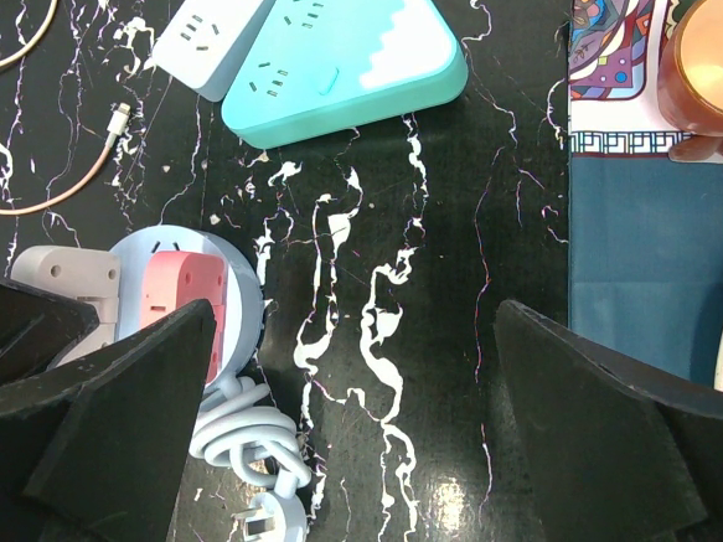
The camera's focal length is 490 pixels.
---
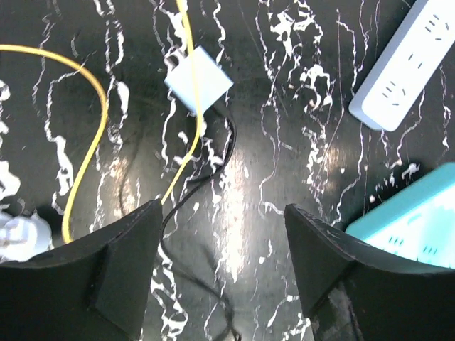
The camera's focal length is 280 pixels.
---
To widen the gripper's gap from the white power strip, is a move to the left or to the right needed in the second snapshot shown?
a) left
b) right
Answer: a)
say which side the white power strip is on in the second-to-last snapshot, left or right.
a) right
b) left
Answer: b)
